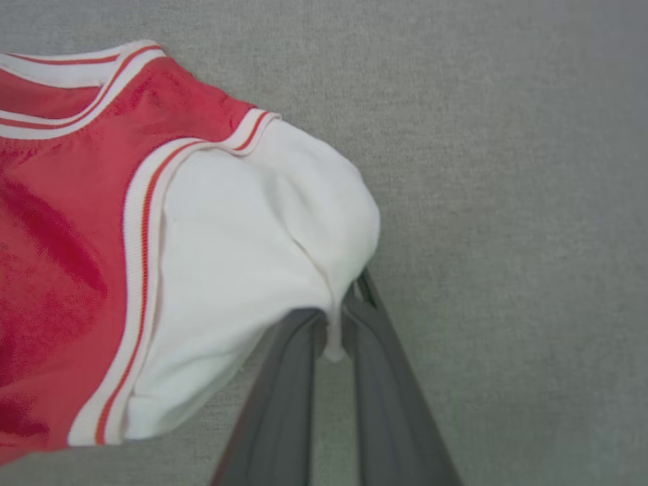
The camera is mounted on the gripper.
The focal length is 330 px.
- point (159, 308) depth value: 14cm
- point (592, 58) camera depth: 19cm
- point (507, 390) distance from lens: 15cm
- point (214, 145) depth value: 16cm
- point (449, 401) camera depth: 15cm
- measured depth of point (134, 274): 15cm
